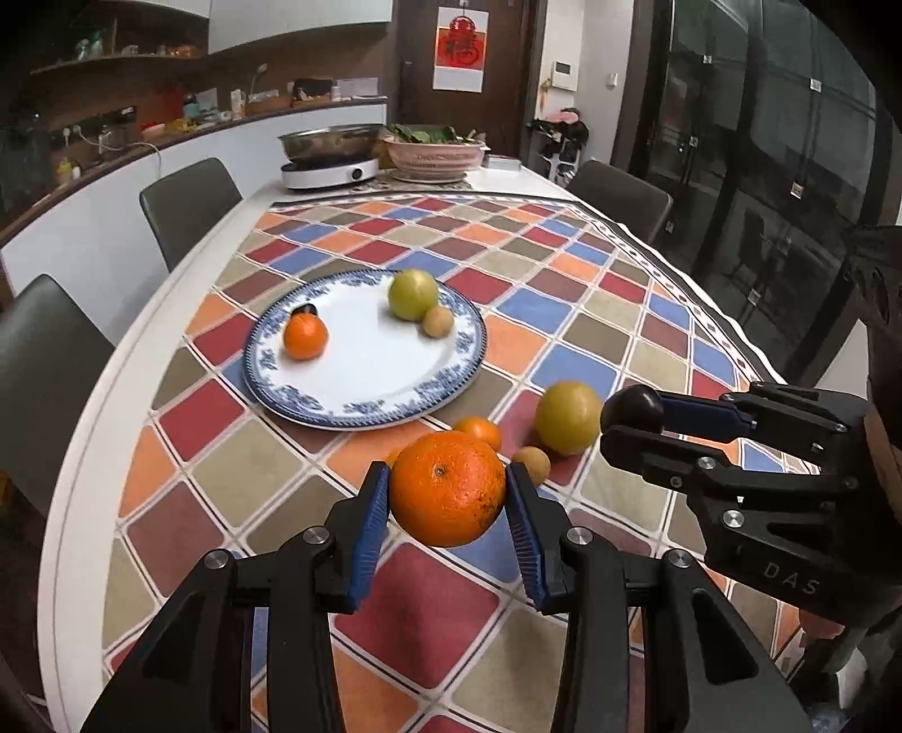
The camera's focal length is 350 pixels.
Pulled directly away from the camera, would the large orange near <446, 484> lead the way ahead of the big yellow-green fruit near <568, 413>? no
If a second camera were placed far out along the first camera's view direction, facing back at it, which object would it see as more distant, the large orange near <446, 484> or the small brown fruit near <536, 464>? the large orange
